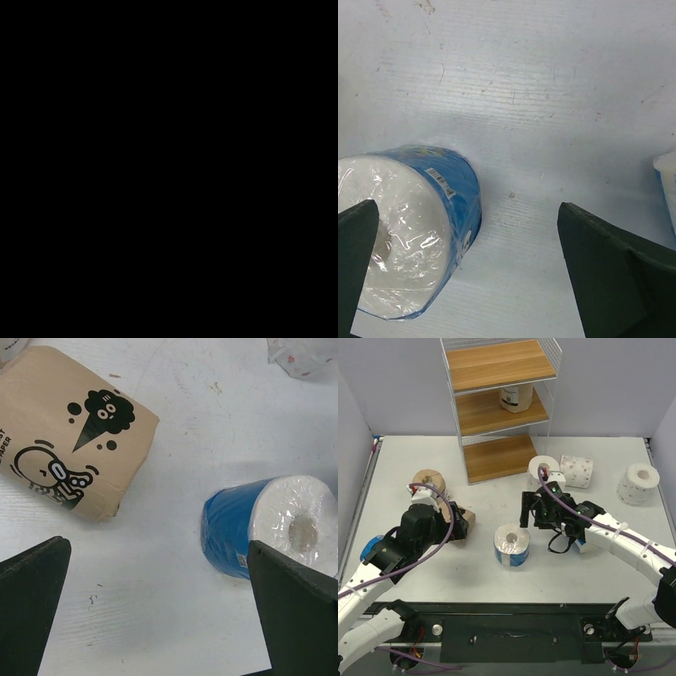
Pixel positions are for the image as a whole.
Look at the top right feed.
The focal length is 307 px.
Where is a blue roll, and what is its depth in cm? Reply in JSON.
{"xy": [403, 225], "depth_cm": 18.9}
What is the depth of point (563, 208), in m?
0.144
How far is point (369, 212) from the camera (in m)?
0.138
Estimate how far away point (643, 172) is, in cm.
24.8
